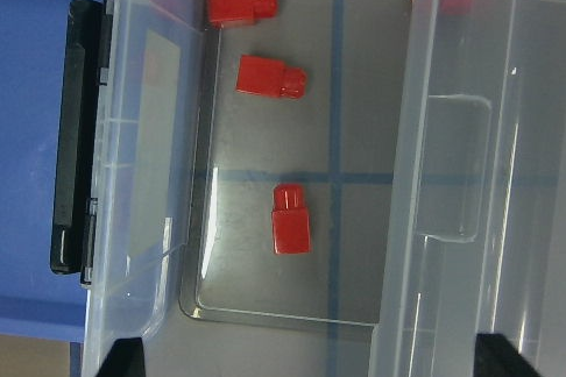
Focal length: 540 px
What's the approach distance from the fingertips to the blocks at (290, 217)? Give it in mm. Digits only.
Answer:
292
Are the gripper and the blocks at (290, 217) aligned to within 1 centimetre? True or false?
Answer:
false
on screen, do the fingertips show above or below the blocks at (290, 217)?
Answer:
below
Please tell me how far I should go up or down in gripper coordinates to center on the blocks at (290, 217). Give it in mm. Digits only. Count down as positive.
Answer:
29
